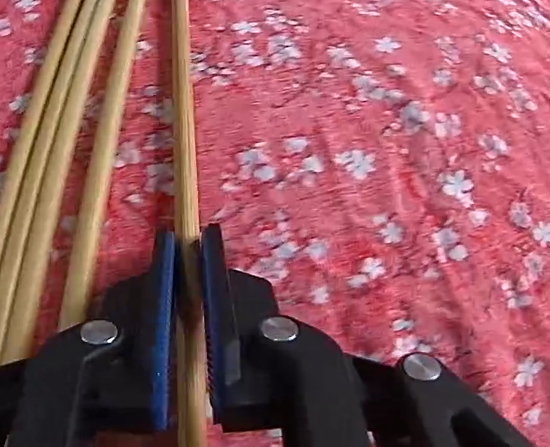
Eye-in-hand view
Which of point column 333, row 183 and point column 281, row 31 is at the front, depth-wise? Point column 333, row 183
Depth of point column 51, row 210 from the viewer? About 130 millimeters
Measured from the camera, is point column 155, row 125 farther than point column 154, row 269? Yes
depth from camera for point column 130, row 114 About 152 millimeters
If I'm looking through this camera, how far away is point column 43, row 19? About 172 millimeters
